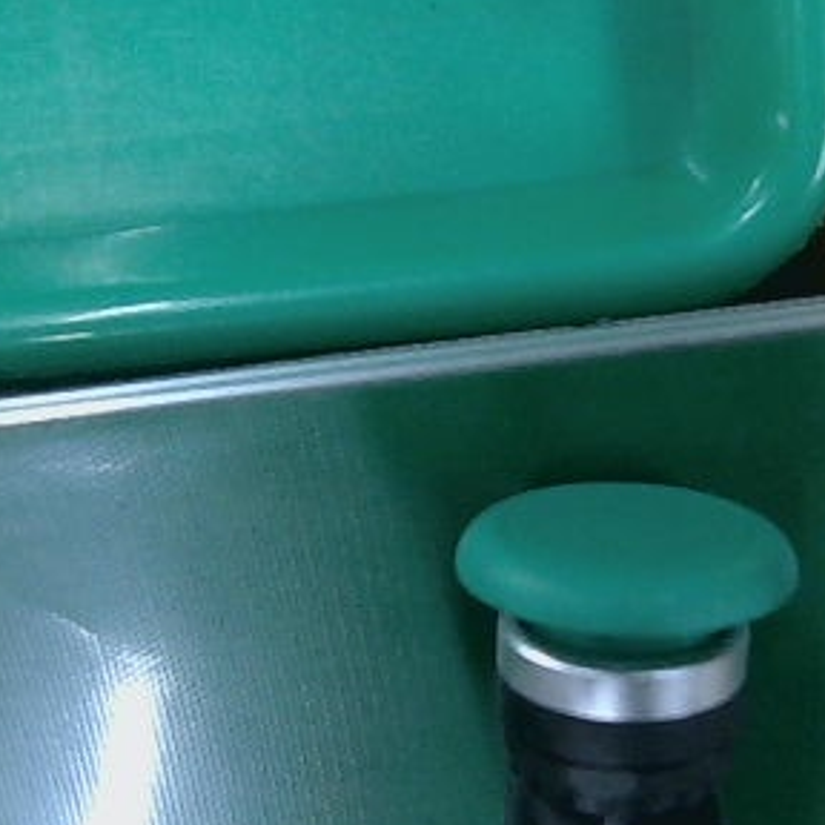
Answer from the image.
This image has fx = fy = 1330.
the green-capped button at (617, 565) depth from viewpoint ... 16 centimeters.
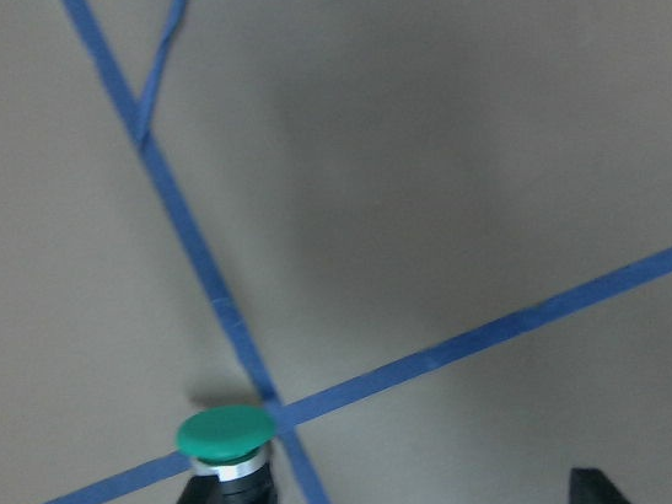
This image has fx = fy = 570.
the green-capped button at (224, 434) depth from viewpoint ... 23 centimeters.
